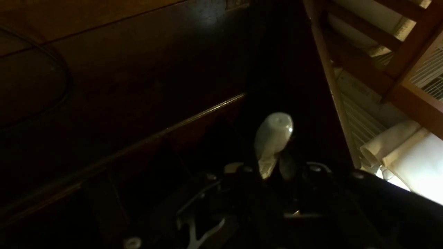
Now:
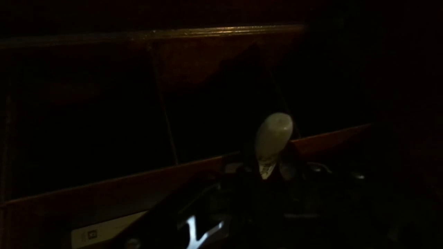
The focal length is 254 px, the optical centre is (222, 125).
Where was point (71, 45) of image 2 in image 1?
[130, 150]
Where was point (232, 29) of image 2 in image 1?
[206, 111]
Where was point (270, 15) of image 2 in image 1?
[223, 96]
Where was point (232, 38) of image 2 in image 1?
[207, 115]
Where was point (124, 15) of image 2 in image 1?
[151, 127]
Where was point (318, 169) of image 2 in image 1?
on the gripper
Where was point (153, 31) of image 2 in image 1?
[166, 128]
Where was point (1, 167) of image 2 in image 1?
[123, 218]
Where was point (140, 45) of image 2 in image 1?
[162, 137]
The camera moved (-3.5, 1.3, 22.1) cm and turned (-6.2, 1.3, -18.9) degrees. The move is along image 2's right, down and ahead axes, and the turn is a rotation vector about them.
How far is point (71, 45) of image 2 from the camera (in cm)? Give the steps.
Match in image 1: (130, 150)
Lens distortion: small
Corrected for the turn = (130, 150) rotated by (6.2, -1.3, 18.9) degrees = (125, 91)
Disparity in x = 125 − 71 = 54 px
Pixels from centre = 125 − 222 = -97 px
Depth = (focal length × move right − pixels from centre × move ahead) / disparity = (254 × (-3.5) − (-97) × 22.1) / 54 = (-889 − (-2143.7)) / 54 = 1254.7 / 54 = 23.2 cm
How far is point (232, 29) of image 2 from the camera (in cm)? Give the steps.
Match in image 1: (206, 111)
Lens distortion: small
Corrected for the turn = (206, 111) rotated by (6.2, -1.3, 18.9) degrees = (210, 78)
Disparity in y = 78 − 29 = 49 px
Pixels from centre = 78 − 125 = -47 px
Depth = (focal length × move down − pixels from centre × move ahead) / disparity = (254 × 1.3 − (-47) × 22.1) / 49 = (330.2 − (-1038.7)) / 49 = 1368.9 / 49 = 27.9 cm
